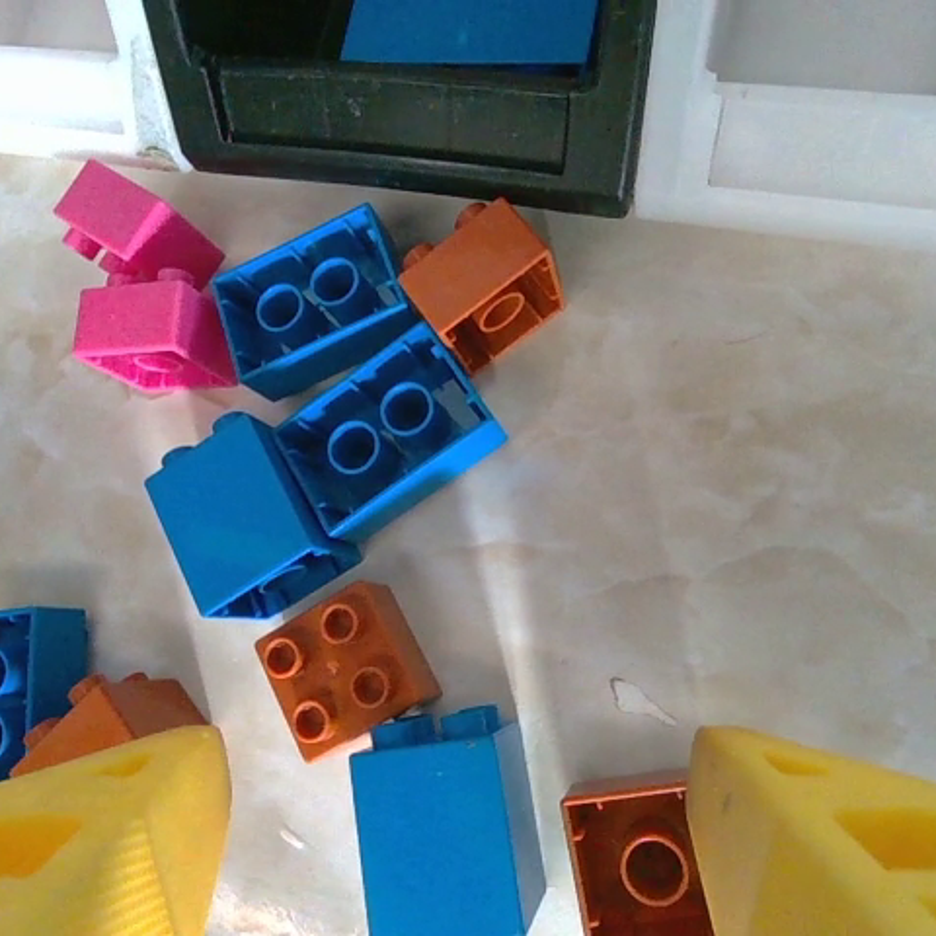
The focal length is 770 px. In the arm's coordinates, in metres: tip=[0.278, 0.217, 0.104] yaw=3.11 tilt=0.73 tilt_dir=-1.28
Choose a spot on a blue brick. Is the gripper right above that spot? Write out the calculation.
Blue brick: pixel (445, 819)
Spot straight below the gripper: (565, 714)
Error right in the picture ≈ -0.020 m
Error up in the picture ≈ -0.019 m
Picture right, in the arm's axes = (cos(yaw), sin(yaw)) = (cos(3.11), sin(3.11)) = (-1.000, 0.032)
Picture up, in the arm's axes = (-sin(yaw), cos(yaw)) = (-0.032, -1.000)
Move = error right × picture right + error up × picture up = -0.020 × (-1.000, 0.032) + (-0.019) × (-0.032, -1.000) = (0.021, 0.018) m
Target = tip + move = (0.278, 0.217) + (0.021, 0.018) = (0.299, 0.235) m
Length of the move = √(0.021² + 0.018²) = 0.028 m
Lined up (within 0.02 m)? 0.028 ≥ 0.02, so no
